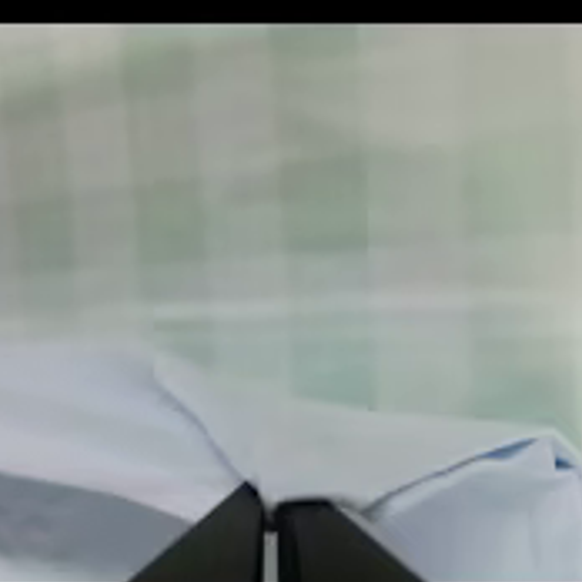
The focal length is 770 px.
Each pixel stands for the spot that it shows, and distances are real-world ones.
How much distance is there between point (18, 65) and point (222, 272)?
0.154m

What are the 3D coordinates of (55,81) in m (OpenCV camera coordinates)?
(-0.116, -0.102, 0.382)

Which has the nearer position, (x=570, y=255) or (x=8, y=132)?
(x=570, y=255)

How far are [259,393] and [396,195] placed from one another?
0.108 m

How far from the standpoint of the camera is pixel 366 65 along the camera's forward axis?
0.315 meters

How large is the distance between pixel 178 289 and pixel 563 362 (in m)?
0.172

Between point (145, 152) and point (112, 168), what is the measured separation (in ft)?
0.069

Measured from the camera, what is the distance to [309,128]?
327 mm

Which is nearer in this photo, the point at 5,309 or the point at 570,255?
the point at 570,255

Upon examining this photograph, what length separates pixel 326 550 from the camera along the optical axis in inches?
5.64

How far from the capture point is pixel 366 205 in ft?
1.045

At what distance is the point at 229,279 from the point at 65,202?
0.100 metres

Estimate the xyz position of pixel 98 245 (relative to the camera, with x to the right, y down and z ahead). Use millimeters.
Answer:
(-95, -22, 378)

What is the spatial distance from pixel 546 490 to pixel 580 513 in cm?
1.4

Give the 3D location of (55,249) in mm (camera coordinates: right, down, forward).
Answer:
(-120, -21, 390)

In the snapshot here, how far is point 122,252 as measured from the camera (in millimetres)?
373

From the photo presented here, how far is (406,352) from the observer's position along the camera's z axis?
0.315m

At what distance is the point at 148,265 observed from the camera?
0.367 meters

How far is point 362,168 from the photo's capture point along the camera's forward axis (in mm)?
318

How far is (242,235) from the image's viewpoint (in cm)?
34.4
